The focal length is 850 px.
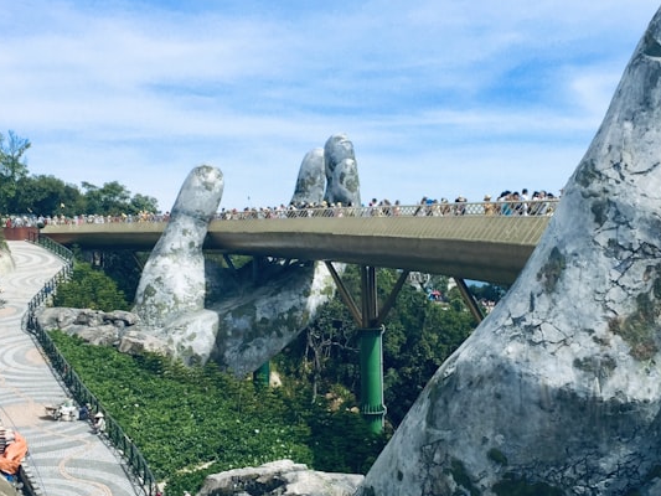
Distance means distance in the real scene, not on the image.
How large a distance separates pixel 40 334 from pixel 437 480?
121 feet

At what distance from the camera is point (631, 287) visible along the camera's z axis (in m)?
12.0

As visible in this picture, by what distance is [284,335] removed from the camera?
4551 centimetres

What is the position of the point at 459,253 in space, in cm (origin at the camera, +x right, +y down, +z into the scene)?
(396, 19, 2603)

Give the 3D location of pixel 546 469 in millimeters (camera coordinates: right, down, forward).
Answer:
(3156, 3236, 12130)

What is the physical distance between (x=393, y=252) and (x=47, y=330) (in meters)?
22.3

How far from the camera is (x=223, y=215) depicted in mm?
49113

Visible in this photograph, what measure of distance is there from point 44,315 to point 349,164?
62.1 ft

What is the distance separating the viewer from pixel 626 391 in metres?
11.8

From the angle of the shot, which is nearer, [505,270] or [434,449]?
[434,449]

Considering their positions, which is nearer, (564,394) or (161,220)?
(564,394)

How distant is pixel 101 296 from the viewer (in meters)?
57.2

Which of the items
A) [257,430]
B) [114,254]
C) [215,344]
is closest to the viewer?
[257,430]

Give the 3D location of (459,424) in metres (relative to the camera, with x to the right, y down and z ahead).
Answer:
(1.97, 2.70, 12.79)

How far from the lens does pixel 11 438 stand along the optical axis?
103 feet

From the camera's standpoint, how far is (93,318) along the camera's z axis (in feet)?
155

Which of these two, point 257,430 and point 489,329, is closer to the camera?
point 489,329

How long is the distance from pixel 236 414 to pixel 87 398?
6.40 meters

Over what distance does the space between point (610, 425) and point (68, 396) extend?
3017 cm

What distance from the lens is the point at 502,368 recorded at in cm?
1241

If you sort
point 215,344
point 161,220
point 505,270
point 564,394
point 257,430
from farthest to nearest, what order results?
point 161,220 → point 215,344 → point 257,430 → point 505,270 → point 564,394

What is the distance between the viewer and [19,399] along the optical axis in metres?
36.5

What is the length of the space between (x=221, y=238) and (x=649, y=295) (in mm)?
37330
